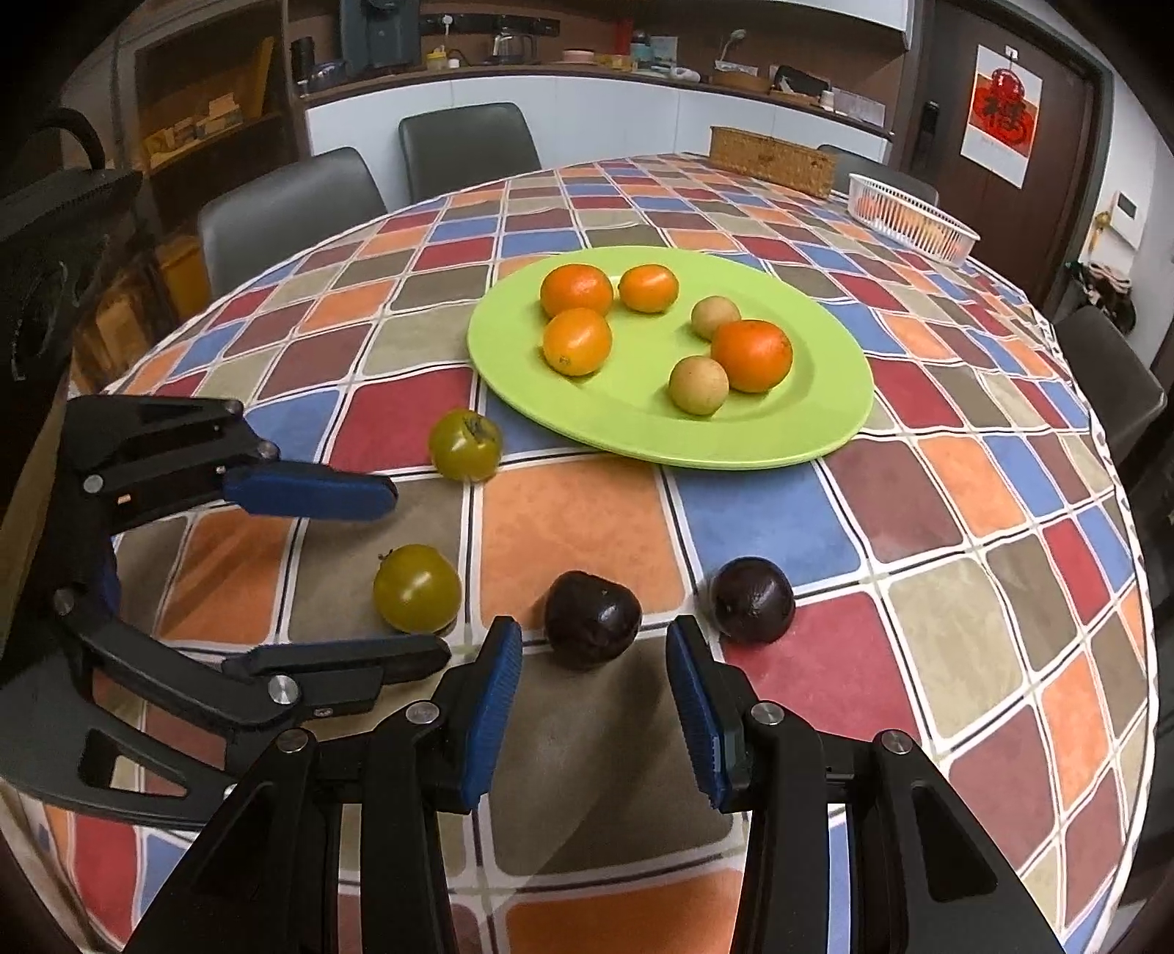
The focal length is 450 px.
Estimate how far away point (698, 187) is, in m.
0.539
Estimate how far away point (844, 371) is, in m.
0.207
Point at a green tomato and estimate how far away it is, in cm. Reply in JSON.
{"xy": [462, 442], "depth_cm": 15.8}
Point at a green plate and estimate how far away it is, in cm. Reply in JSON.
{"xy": [621, 409], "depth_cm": 18.3}
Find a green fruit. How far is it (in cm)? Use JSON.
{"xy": [417, 584], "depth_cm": 12.2}
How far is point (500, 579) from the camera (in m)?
0.149
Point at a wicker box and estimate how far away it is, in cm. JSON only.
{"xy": [735, 150], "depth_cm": 65.4}
